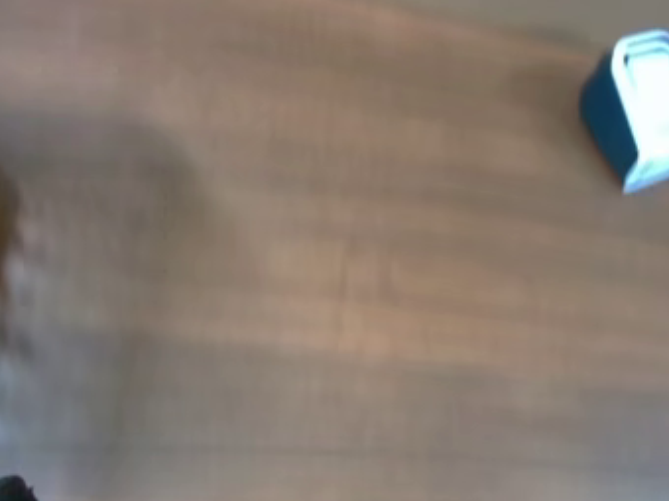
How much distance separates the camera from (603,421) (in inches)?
19.79

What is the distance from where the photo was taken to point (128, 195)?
53.0cm

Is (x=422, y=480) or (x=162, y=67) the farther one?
(x=162, y=67)

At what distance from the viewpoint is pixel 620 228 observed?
59.5cm

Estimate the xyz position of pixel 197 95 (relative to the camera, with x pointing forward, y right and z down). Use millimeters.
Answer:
(583, -118, -135)

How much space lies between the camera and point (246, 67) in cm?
60.6

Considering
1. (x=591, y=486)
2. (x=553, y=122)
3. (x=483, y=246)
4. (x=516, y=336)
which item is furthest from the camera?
(x=553, y=122)

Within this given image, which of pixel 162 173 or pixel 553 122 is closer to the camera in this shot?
pixel 162 173

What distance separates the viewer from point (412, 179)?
58.0cm

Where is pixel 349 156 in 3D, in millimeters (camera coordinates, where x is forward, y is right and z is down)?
(581, 15, -84)

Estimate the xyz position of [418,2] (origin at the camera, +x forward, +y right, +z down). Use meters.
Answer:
(0.671, 0.088, -0.257)

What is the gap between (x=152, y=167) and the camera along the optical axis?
544mm

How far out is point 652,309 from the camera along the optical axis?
560mm

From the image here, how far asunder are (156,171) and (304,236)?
0.428 feet

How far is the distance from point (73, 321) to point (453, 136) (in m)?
0.37

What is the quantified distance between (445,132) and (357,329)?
222 mm

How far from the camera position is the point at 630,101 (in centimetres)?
56.9

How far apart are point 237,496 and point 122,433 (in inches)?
3.50

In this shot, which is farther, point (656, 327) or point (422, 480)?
point (656, 327)

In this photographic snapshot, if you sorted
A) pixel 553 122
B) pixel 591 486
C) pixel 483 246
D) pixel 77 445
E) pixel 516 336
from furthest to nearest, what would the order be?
pixel 553 122 > pixel 483 246 > pixel 516 336 > pixel 591 486 > pixel 77 445

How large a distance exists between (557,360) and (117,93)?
438 mm

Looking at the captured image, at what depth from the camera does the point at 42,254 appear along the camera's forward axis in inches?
19.53

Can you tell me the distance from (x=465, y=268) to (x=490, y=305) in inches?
1.55
